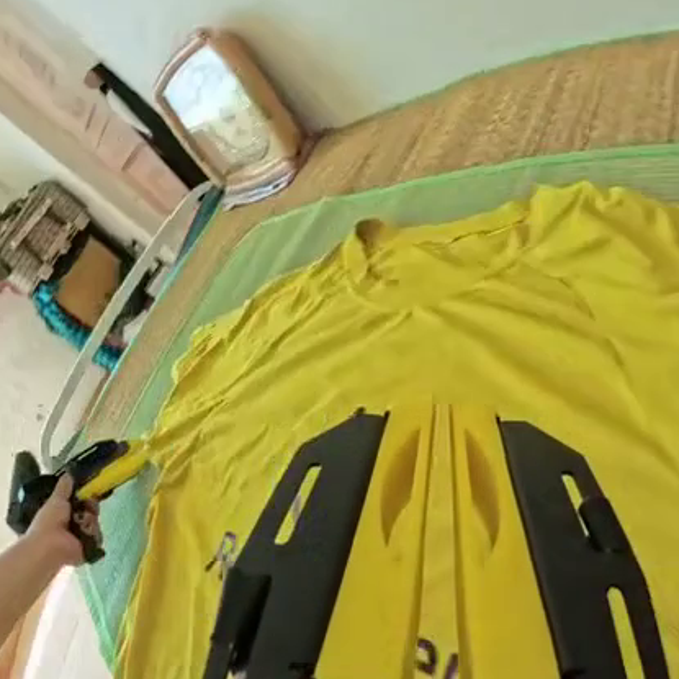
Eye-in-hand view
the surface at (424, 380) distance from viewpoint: 34.9 cm
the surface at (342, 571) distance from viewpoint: 7.0 cm
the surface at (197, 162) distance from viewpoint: 114.2 cm
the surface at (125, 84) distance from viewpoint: 104.3 cm
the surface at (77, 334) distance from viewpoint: 215.1 cm
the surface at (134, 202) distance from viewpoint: 187.8 cm
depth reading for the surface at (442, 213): 46.7 cm
